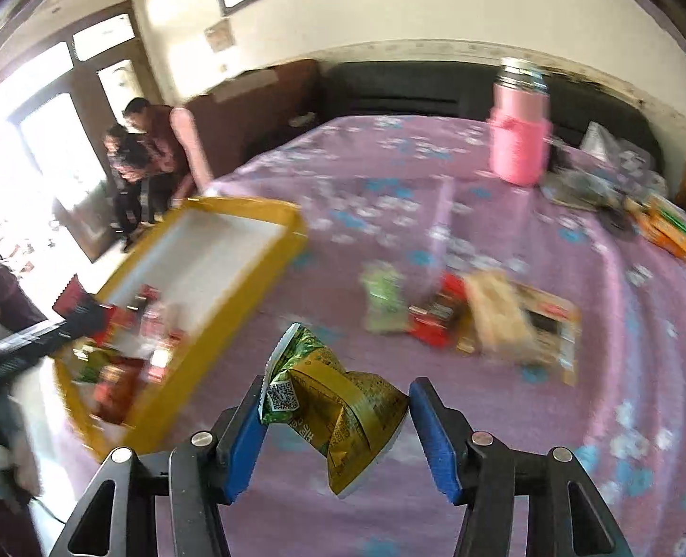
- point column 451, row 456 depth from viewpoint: 6.3 cm.
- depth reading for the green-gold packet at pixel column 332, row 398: 9.0 cm.
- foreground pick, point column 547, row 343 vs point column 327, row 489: Point column 327, row 489.
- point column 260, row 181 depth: 40.7 cm.
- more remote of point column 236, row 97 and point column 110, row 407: Point column 236, row 97.
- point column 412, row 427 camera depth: 16.9 cm.
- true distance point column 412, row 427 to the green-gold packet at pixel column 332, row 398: 10.9 cm.
